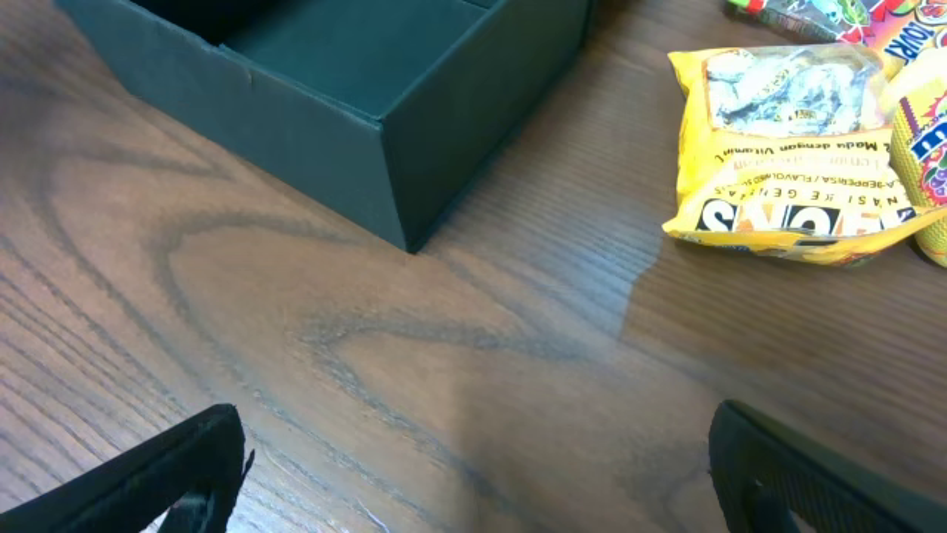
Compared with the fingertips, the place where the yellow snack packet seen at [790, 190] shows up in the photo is higher.
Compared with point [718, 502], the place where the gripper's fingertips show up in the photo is higher.
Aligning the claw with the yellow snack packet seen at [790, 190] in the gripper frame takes 13 centimeters to the right and 2 centimeters up.
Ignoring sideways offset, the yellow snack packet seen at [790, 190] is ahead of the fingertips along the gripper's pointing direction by 11 centimeters.
